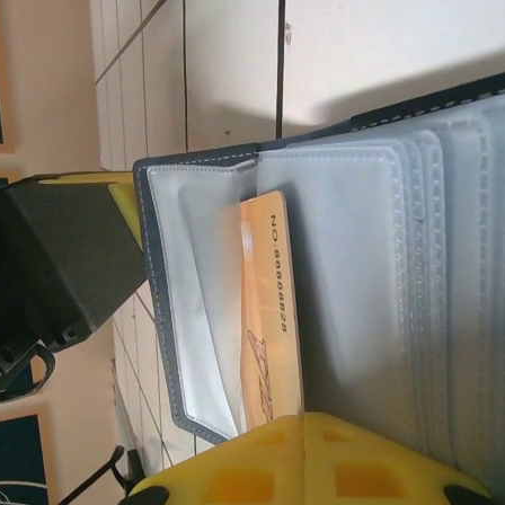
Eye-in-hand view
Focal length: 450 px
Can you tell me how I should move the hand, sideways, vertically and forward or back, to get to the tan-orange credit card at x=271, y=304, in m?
0.008 m left, 0.020 m up and 0.021 m forward in the gripper frame.
